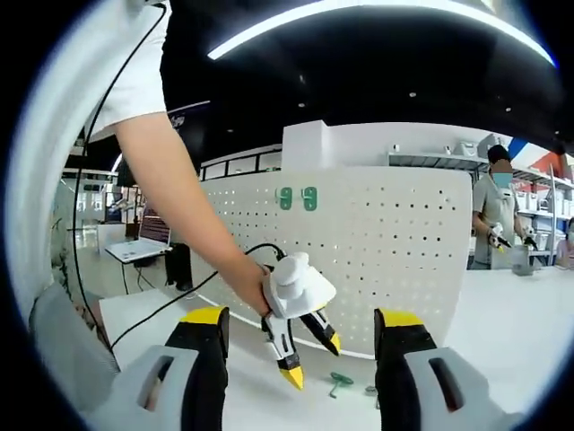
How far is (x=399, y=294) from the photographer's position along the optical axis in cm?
27.6

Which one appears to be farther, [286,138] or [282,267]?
[286,138]

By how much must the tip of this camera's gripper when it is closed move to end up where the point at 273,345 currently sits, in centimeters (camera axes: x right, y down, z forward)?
(-4.2, 10.7, 8.0)

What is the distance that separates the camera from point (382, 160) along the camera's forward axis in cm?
251.0

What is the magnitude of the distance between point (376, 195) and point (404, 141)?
275.5 cm

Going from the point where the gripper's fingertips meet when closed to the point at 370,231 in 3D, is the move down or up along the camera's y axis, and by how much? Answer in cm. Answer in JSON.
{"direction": "up", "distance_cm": 3.7}

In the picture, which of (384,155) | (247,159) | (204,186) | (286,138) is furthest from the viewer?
(247,159)

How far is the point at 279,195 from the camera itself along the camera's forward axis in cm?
38.2

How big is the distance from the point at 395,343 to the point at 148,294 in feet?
2.331

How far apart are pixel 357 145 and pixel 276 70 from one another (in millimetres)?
1641

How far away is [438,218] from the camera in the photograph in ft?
0.811

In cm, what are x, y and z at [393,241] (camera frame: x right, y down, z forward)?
(15.8, 3.4, 28.4)

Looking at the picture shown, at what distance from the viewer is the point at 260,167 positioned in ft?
13.521

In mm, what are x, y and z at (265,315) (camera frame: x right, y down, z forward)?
(-42, 128, 231)

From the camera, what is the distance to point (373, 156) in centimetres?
257.6

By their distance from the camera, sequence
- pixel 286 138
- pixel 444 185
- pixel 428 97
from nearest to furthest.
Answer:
pixel 444 185
pixel 428 97
pixel 286 138

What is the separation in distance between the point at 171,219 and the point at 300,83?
261.7 cm

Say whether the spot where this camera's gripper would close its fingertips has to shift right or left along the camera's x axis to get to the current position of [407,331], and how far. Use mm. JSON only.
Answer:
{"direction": "right", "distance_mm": 41}

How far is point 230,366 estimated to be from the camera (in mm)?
260

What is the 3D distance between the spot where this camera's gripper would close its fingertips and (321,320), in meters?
0.181

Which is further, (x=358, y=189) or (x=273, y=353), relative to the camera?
(x=358, y=189)

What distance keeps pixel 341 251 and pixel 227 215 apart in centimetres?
29.3

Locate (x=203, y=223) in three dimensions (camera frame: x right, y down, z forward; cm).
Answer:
(-11.6, 0.3, 21.5)

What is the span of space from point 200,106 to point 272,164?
3.392 meters

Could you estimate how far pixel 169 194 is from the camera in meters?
0.187

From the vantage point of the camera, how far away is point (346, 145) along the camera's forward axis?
2774mm

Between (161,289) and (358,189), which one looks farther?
(161,289)
